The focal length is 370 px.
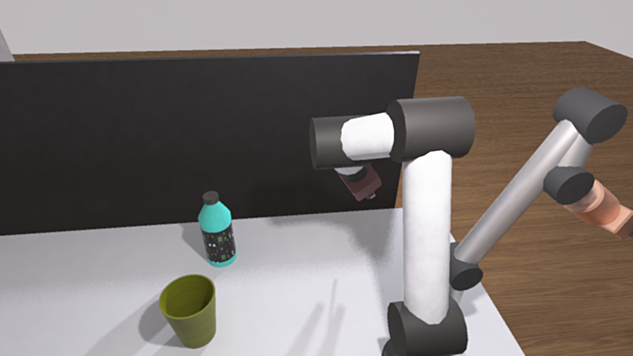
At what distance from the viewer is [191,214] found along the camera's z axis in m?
1.273

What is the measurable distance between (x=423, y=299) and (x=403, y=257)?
0.200ft

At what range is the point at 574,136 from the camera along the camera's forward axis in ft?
1.572

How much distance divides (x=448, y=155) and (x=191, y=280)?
19.05 inches

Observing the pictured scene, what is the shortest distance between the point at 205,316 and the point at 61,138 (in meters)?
0.795

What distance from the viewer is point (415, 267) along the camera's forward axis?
0.506 metres

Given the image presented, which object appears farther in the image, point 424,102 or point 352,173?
point 352,173

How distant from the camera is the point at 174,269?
0.802 m

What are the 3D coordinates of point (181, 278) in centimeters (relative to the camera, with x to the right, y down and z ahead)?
(-23.7, 17.8, 65.1)

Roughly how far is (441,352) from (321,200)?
32.39 inches

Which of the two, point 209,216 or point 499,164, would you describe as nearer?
point 209,216

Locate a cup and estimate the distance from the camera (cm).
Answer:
(188, 303), 67.8 cm

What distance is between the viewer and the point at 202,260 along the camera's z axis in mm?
824

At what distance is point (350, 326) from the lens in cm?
69.1

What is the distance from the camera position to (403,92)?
3.643 feet

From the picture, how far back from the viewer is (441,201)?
1.574ft

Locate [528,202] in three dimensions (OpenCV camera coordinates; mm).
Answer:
(302, 35, 527)

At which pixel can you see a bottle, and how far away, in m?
(217, 232), 0.750 m

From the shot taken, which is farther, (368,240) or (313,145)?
(368,240)
